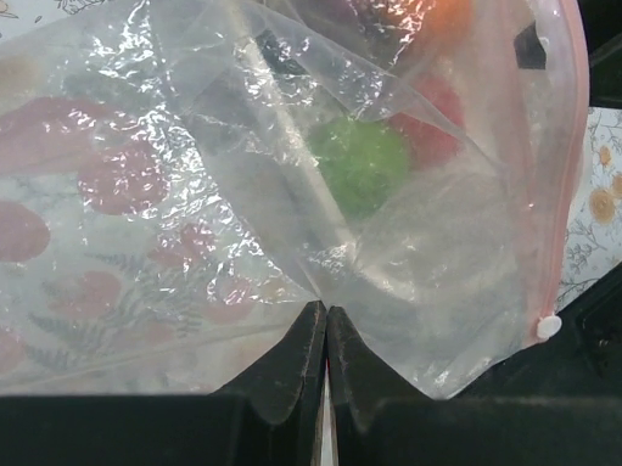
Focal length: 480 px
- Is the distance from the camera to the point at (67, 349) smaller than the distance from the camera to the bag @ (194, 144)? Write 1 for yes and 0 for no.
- 1
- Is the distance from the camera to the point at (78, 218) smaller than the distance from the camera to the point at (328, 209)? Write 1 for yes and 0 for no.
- 1
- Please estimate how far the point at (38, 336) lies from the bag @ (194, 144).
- About 16.1 cm.
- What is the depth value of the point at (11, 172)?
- About 29.2 cm.
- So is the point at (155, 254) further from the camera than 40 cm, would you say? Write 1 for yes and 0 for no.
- 0
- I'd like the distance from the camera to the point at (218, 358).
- About 32.8 cm.
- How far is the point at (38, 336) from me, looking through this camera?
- About 28.5 cm.
